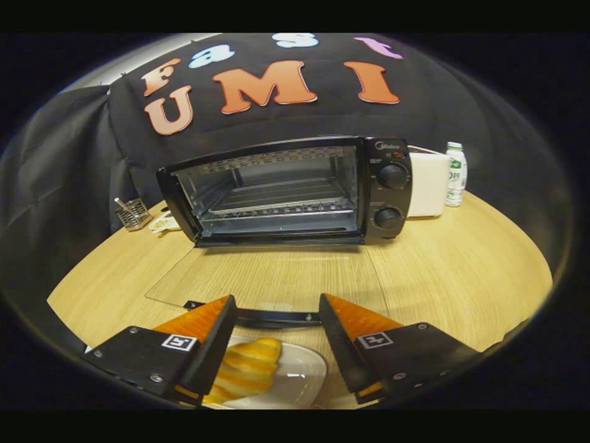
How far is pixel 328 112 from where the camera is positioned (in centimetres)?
63.7

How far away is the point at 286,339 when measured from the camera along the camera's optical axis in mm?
178

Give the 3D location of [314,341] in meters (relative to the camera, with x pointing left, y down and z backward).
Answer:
(-0.024, 0.141, -0.174)

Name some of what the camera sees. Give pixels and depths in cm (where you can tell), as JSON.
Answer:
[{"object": "toaster oven", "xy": [287, 191]}, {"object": "croissant", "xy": [244, 369], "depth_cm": 12.1}, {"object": "white plate", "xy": [303, 375], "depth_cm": 13.0}]

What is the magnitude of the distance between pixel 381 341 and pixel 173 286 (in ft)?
1.070

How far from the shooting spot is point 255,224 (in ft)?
1.125

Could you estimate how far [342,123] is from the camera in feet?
2.162

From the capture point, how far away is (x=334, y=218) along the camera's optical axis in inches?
12.14

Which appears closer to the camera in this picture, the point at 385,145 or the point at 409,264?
the point at 385,145

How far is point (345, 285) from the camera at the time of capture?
0.253 meters

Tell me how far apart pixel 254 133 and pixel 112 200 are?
0.901m

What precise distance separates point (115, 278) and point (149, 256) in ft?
0.365

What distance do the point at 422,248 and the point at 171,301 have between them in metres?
0.418

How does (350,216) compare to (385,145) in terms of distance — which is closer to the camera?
(385,145)

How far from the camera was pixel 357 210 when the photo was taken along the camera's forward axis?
27.4cm

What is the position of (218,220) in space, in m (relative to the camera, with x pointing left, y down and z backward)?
(0.139, -0.003, -0.348)

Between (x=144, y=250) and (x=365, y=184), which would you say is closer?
(x=365, y=184)

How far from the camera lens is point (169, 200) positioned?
28.7cm
